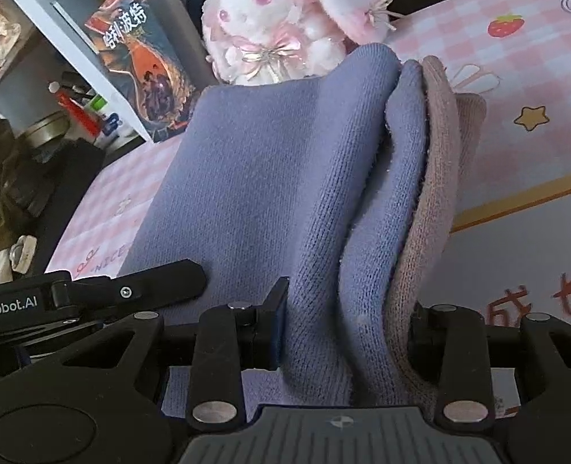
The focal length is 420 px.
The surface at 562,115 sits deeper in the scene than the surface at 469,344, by 0.155 m.
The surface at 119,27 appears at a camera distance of 0.520 m.
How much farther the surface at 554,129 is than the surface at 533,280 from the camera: 0.040 m.
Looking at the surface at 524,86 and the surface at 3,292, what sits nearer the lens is the surface at 3,292.
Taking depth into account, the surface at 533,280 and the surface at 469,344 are 0.146 m apart.
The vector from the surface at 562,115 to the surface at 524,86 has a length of 0.047 m.
